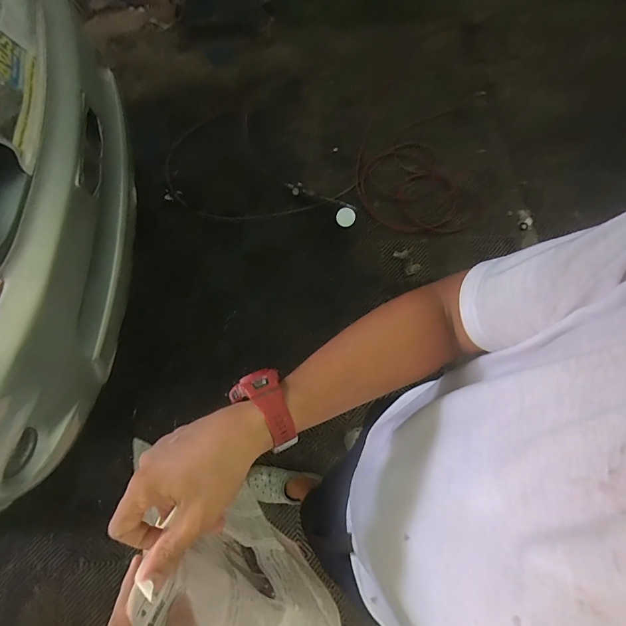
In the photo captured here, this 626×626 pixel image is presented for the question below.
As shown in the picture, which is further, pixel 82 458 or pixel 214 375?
pixel 214 375

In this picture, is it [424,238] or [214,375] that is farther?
[214,375]

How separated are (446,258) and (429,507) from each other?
57.04 inches

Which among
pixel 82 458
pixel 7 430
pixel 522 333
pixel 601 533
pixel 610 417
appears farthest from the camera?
pixel 82 458

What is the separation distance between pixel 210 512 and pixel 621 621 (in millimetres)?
259

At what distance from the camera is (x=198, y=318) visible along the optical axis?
1714 mm

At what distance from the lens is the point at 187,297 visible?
168.9 centimetres

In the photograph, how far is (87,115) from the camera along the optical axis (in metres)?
0.921

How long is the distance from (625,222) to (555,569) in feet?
0.721

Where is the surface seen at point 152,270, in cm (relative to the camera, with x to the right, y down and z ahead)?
(-70.4, -18.8, 163.0)

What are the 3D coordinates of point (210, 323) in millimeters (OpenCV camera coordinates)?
(-477, 48, 1726)

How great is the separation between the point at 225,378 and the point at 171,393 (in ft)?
0.808

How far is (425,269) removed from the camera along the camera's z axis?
5.299 ft

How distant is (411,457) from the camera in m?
0.376

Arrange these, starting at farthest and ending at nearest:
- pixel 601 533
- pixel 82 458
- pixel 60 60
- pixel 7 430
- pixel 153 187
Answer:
pixel 153 187 > pixel 82 458 > pixel 60 60 > pixel 7 430 > pixel 601 533

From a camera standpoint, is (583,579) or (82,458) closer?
(583,579)

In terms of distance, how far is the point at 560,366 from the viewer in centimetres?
23.7

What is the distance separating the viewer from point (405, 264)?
1606mm

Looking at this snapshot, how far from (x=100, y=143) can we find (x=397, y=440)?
40.10 inches

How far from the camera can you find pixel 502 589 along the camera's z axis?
224mm

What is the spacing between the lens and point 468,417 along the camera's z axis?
0.309 meters

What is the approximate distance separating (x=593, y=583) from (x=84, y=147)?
1.120 m

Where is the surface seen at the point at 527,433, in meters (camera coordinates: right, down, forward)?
(0.142, 0.080, 0.246)
